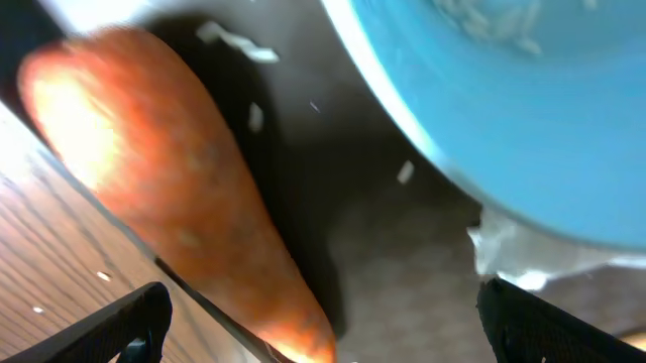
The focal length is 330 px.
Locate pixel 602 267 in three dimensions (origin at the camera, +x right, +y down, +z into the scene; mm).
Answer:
(106, 33, 124)

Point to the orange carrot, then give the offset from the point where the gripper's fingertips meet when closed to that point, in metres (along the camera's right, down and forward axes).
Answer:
(172, 192), offset (-0.028, -0.032, -0.034)

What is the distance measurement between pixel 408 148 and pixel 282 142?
0.112ft

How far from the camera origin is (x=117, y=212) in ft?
0.20

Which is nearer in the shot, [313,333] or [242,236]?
[242,236]

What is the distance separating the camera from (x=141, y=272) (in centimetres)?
11.8

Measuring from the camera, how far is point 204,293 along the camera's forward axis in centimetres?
8.3

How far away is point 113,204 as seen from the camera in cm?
6.1

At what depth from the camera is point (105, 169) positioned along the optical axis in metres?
0.06

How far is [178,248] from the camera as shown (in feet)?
0.23

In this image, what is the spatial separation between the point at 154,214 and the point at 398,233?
0.240ft

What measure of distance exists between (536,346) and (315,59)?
3.21 inches

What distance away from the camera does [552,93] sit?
0.07 m

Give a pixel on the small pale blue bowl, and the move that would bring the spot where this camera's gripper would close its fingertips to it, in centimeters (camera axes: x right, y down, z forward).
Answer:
(525,101), offset (4.0, -5.0, -3.2)

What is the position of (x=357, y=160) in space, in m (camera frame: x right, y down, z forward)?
(0.009, -0.006, 0.091)

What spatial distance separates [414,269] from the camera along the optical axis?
119 millimetres

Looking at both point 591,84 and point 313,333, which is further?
point 313,333

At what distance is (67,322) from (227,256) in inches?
4.32
